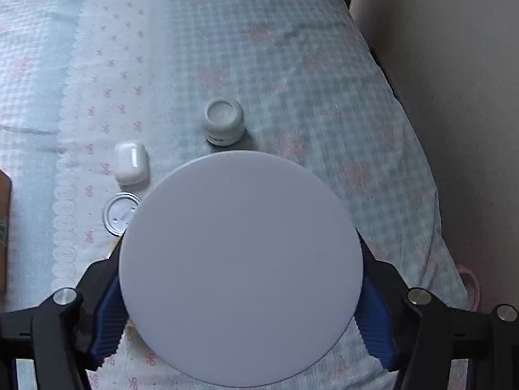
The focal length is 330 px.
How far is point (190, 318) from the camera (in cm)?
7.6
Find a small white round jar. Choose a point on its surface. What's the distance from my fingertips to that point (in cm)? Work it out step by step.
Where the fingertips would meet: pixel (240, 238), depth ≈ 12.9 cm
Small white round jar: pixel (223, 121), depth ≈ 39.5 cm
Forward = object depth - fingertip depth = 39.5 - 12.9 = 26.6 cm
Right of the fingertips ≈ -1.9 cm
Down from the fingertips ≈ -6.8 cm
Distance = √(forward² + right² + down²) = √(26.6² + (-1.9)² + (-6.8)²) = 27.5 cm
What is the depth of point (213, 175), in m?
0.088
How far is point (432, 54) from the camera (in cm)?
55.3
